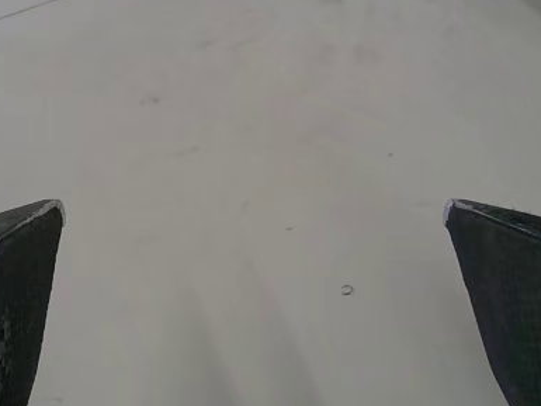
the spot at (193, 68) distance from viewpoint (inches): 9
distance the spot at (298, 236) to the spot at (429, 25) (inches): 5
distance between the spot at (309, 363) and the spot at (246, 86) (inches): 5
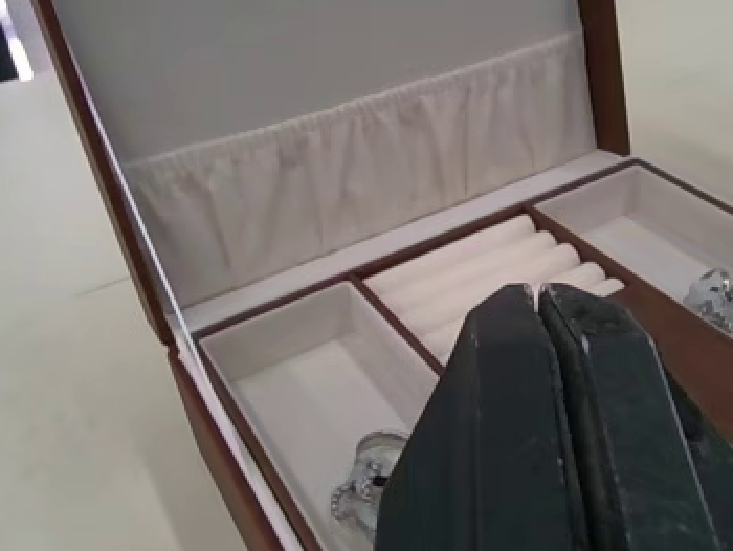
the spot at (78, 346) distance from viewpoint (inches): 16
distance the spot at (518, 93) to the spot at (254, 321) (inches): 6
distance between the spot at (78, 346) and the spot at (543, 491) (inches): 15
